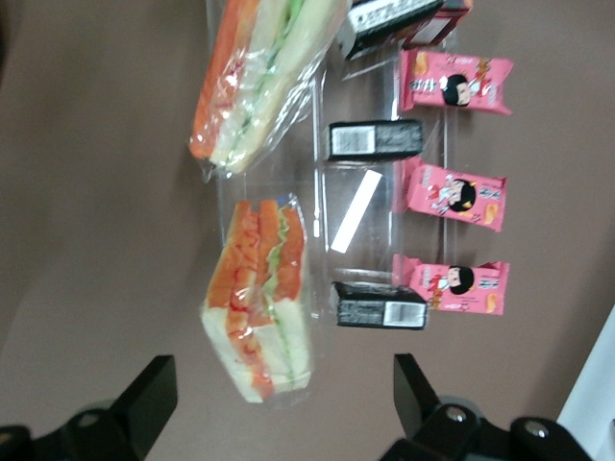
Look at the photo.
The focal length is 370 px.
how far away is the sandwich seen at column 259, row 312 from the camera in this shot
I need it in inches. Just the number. 7.0
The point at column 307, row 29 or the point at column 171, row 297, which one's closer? point at column 307, row 29
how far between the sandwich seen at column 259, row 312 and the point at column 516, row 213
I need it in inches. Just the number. 15.4
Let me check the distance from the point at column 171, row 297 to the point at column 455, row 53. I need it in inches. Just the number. 16.9
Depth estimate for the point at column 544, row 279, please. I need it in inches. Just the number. 18.3
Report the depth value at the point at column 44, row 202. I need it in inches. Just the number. 15.8
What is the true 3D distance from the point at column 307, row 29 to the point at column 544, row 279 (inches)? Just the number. 17.4
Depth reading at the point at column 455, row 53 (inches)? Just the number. 16.6
